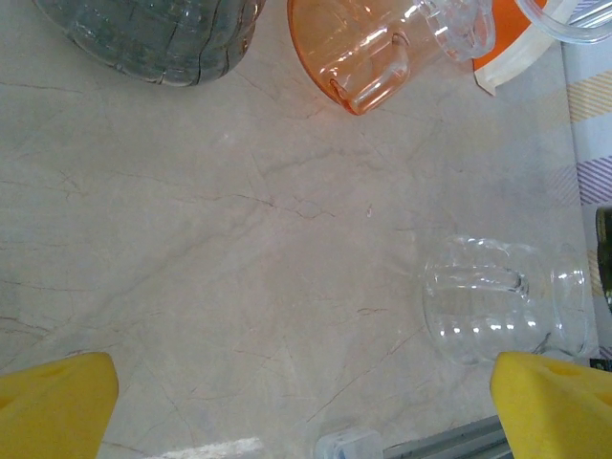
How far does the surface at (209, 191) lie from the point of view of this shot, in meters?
Around 0.194m.
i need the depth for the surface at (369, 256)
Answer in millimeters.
Around 270mm.
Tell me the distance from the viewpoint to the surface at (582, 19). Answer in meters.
Around 0.398m.
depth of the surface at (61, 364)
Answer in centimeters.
Around 8.2cm.
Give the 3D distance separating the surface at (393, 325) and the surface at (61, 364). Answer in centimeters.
Around 23.2cm.
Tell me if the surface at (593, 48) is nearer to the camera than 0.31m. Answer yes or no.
No.
